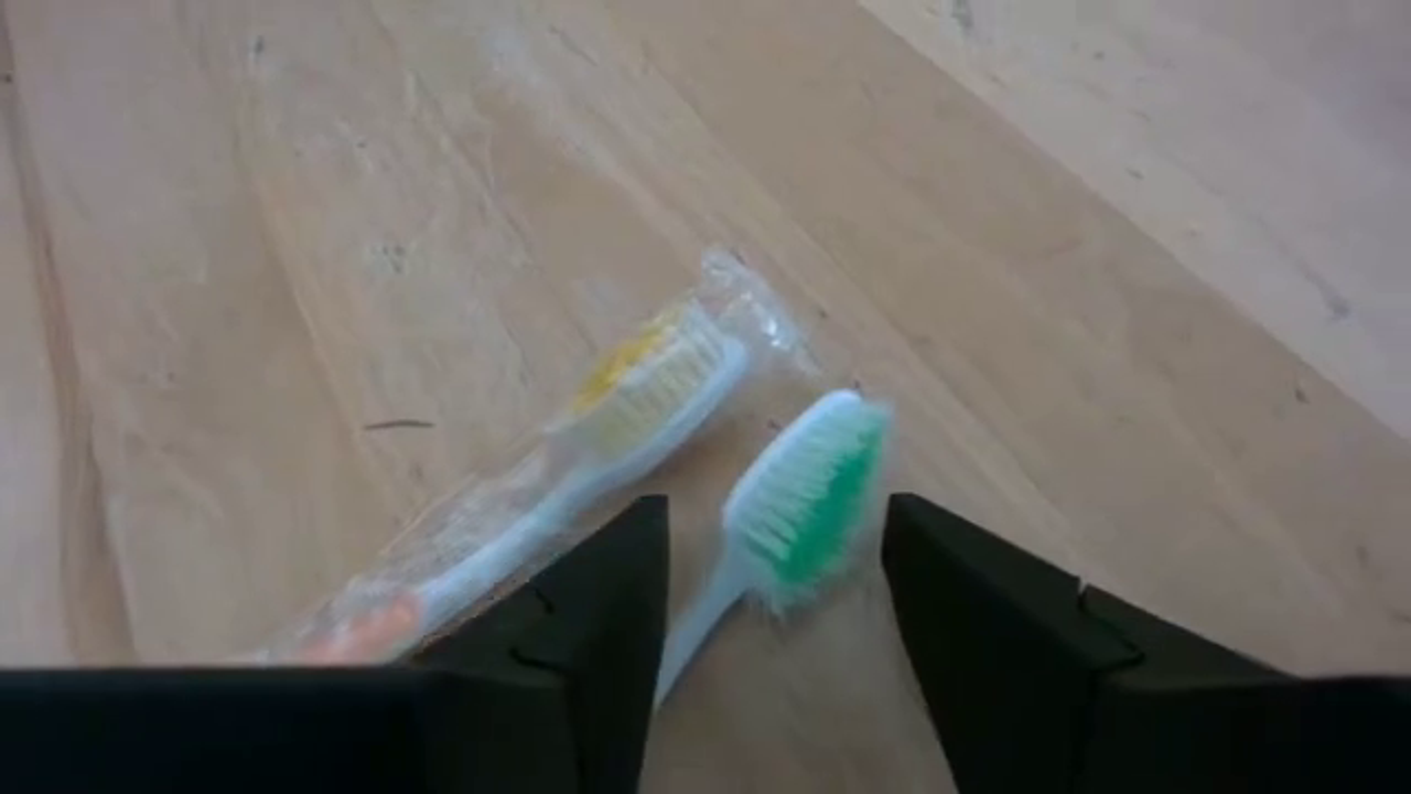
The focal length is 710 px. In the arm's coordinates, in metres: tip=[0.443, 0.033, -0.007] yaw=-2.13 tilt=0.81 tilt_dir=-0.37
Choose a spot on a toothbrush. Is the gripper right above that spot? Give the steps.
Toothbrush: at (777, 528)
Spot straight below the gripper: (776, 520)
Error right in the image ≈ 0.001 m
Error up in the image ≈ -0.005 m
Image right, in the arm's axes = (cos(yaw), sin(yaw)) = (cos(-2.13), sin(-2.13)) = (-0.531, -0.848)
Image up, in the arm's axes = (-sin(yaw), cos(yaw)) = (0.848, -0.531)
Move = error right × image right + error up × image up = 0.001 × (-0.531, -0.848) + (-0.005) × (0.848, -0.531) = (-0.005, 0.002) m
Target = tip + move = (0.443, 0.033) + (-0.005, 0.002) = (0.438, 0.035) m
Length of the move = √((-0.005)² + 0.002²) = 0.005 m
Lined up (within 0.02 m)? 0.005 < 0.02, so yes
